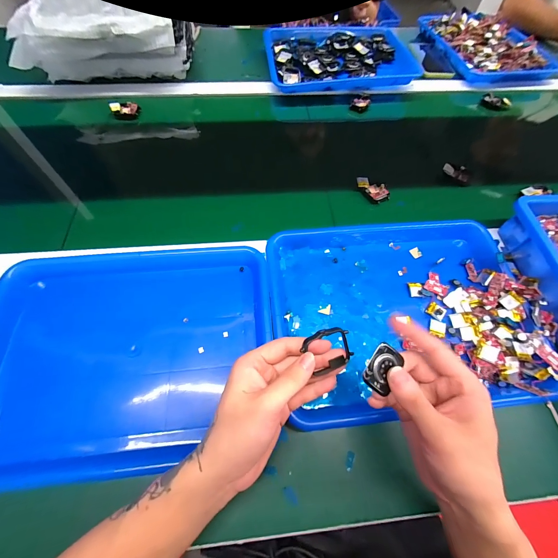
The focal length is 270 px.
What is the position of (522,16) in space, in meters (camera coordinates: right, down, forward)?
(0.686, -0.740, 0.752)

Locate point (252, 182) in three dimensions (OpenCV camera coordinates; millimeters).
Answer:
(-128, -467, 1292)

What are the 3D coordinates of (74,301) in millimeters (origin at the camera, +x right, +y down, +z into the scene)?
(-296, 33, 385)

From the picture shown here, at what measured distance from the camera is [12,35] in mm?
474

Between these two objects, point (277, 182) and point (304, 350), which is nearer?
point (304, 350)

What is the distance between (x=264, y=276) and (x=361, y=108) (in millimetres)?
462

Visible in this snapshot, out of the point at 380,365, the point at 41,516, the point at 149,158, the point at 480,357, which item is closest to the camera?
the point at 380,365

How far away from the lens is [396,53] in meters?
0.635

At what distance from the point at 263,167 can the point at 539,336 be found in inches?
45.73

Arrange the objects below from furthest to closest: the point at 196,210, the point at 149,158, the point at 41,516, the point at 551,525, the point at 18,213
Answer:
the point at 196,210 > the point at 149,158 > the point at 18,213 > the point at 551,525 > the point at 41,516

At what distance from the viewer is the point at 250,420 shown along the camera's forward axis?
0.201 metres

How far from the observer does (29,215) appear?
681mm

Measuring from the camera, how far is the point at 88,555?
200mm

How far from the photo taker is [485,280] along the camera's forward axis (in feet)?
1.205

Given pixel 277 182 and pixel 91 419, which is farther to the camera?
pixel 277 182

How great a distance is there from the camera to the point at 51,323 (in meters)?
0.359

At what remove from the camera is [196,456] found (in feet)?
0.676

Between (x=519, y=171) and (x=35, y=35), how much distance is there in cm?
165.4

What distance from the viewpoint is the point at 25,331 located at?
0.331 m

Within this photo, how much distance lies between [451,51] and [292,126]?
1.935ft

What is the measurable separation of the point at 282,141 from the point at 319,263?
97.9cm

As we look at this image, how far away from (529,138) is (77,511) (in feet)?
5.931

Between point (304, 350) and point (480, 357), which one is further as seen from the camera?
point (480, 357)
